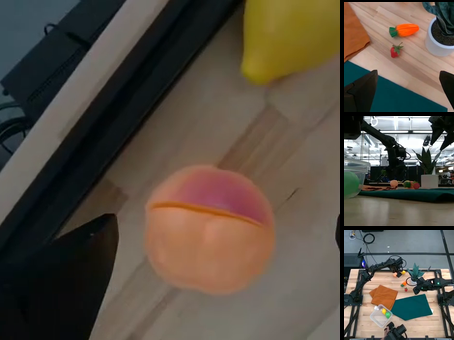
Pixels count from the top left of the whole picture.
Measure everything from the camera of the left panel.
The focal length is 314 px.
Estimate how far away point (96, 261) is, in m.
0.089
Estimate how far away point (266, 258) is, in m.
0.120
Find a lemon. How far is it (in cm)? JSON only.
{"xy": [300, 34], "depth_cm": 11.5}
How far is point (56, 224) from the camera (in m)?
0.142
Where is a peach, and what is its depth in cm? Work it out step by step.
Location: (209, 227)
Endpoints: (145, 229), (273, 229)
Span in pixels = 273 − 145 = 128 px
True span ≈ 4.8 cm
Depth = focal length × true span / span in pixels = 314 × 4.8 / 128 = 11.8 cm
